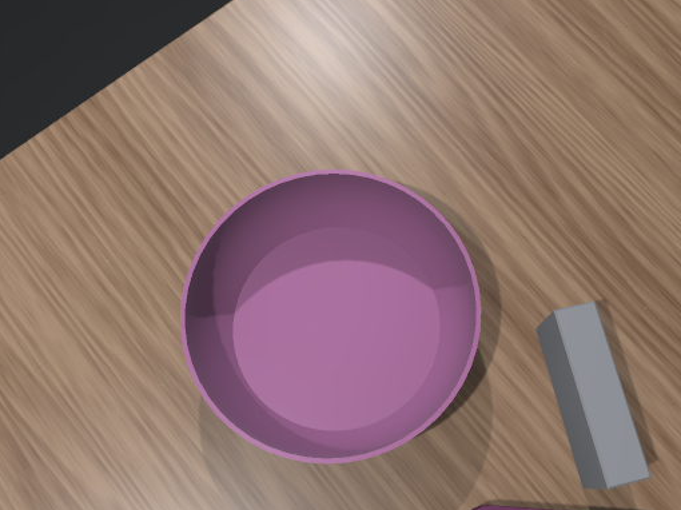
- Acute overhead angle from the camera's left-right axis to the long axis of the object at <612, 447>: 78 degrees
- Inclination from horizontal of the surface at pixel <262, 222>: 67 degrees
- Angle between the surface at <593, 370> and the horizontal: 0 degrees
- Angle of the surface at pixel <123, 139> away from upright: 90 degrees
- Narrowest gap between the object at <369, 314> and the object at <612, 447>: 3 cm
